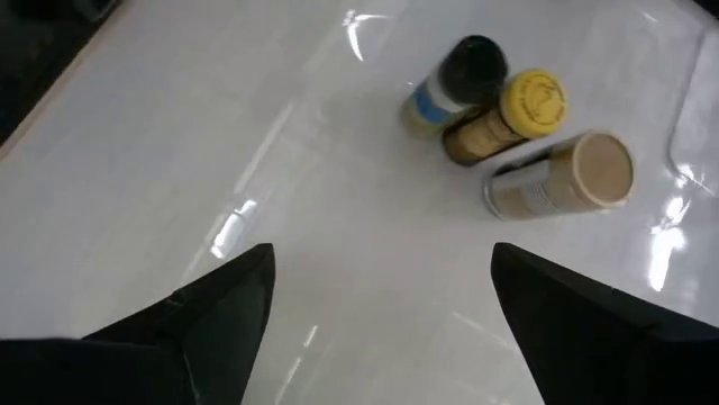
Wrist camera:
Operator: Select right or left: which side of the tan-lidded jar at (x=578, y=178) is the black-lidded jar at (x=461, y=88) on in the image?
A. right
B. left
Robot: B.
Operator: If you start at the tan-lidded jar at (x=578, y=178) and move toward the black-lidded jar at (x=461, y=88) in the picture, do you go down or up?
A. down
B. up
Robot: B.
